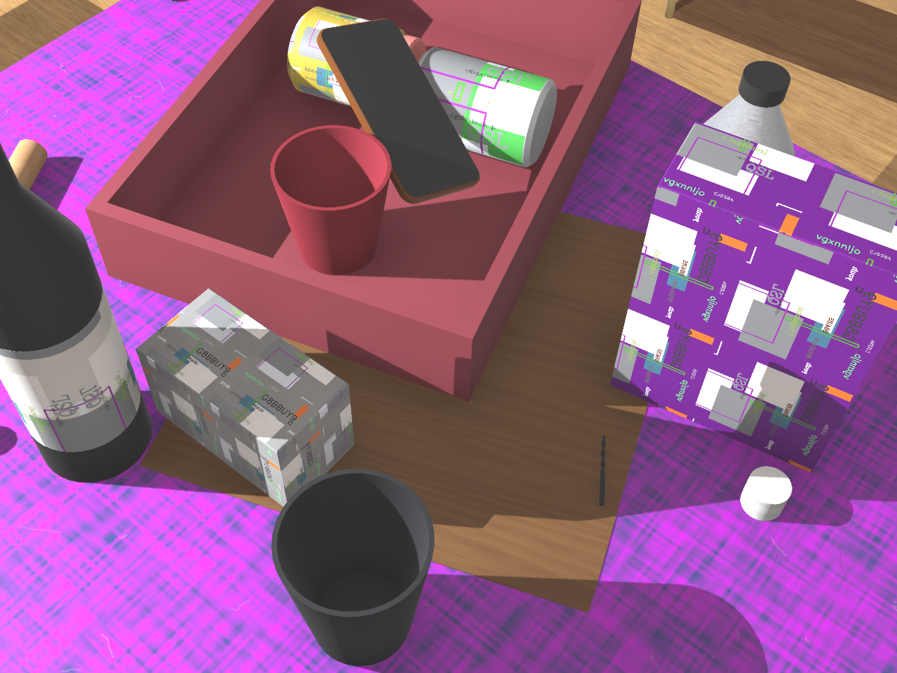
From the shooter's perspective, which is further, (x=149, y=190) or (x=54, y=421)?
(x=149, y=190)

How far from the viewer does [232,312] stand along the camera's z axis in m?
0.74

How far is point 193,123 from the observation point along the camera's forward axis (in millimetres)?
880

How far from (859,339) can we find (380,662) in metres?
0.35

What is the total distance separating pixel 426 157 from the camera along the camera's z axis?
2.797 feet

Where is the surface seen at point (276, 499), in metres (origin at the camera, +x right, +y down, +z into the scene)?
(-0.115, 0.109, 0.736)

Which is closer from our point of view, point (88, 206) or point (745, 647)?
point (745, 647)

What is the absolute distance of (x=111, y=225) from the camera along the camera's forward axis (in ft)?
2.62

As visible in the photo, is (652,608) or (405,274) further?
(405,274)

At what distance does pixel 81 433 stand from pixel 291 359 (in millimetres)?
140

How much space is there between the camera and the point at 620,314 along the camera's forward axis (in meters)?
0.84

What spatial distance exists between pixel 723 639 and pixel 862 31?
193.1 cm

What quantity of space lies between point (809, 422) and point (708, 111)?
366 mm

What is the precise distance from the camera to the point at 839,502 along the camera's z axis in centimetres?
74.8

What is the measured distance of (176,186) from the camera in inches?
34.90

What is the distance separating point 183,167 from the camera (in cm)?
88.8

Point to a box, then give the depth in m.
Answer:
[248,395], 0.699 m

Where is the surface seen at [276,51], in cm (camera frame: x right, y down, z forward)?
(-15.2, -25.3, 98.0)
